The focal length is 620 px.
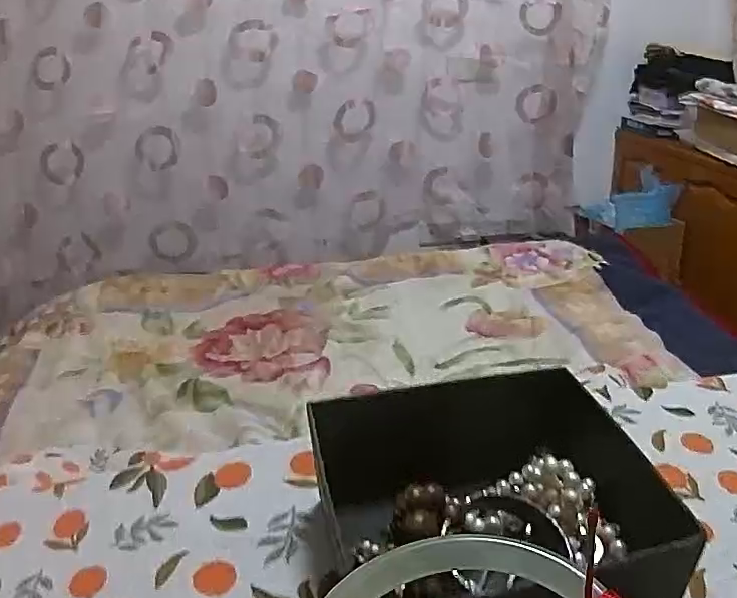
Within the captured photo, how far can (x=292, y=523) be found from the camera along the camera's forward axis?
282mm

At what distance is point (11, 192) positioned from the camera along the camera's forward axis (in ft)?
5.990

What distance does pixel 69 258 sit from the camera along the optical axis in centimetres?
195.4

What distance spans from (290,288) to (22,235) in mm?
1192

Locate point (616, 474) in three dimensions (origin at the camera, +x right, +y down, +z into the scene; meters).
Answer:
(0.107, 0.073, 0.243)

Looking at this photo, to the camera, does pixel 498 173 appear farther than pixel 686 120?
Yes

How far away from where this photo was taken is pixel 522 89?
2.041 m

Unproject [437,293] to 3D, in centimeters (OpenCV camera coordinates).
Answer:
(14.0, -1.1, 126.8)

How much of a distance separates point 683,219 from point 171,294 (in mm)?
1551

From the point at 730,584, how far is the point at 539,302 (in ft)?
3.331

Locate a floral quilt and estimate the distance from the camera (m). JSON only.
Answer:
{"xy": [294, 348], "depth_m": 1.079}

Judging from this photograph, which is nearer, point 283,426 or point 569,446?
point 569,446

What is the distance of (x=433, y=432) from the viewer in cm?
28.7

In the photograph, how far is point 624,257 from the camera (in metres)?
1.402

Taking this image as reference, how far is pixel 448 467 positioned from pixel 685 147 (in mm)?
1928

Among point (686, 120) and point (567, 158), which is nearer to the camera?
point (686, 120)

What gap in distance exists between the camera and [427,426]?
285 mm

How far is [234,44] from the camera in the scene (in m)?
1.844

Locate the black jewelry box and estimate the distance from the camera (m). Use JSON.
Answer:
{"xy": [660, 553], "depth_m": 0.177}
